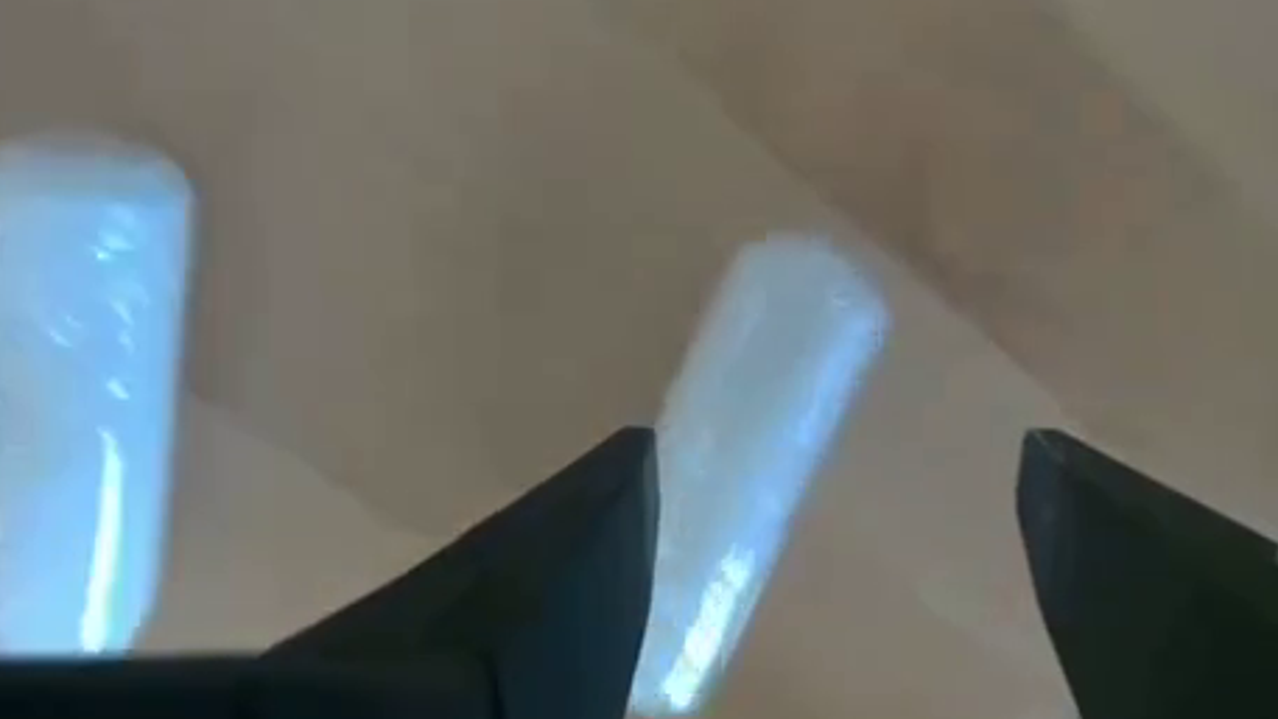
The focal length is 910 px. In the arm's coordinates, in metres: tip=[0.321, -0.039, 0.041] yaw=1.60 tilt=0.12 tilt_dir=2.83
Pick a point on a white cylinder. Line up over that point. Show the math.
White cylinder: pixel (79, 200)
Going straight down, the gripper lands at: (823, 383)
Offset right in the picture ≈ -0.100 m
Offset up in the picture ≈ 0.031 m
Picture right, in the arm's axes = (cos(yaw), sin(yaw)) = (cos(1.60), sin(1.60)) = (-0.029, 1.000)
Picture up, in the arm's axes = (-sin(yaw), cos(yaw)) = (-1.000, -0.029)
Move = offset right × picture right + offset up × picture up = -0.100 × (-0.029, 1.000) + 0.031 × (-1.000, -0.029) = (-0.028, -0.101) m
Target = tip + move = (0.321, -0.039) + (-0.028, -0.101) = (0.293, -0.140) m
Length of the move = √((-0.028)² + (-0.101)²) = 0.105 m
Lined up already (within 0.02 m)? 0.105 ≥ 0.02, so no
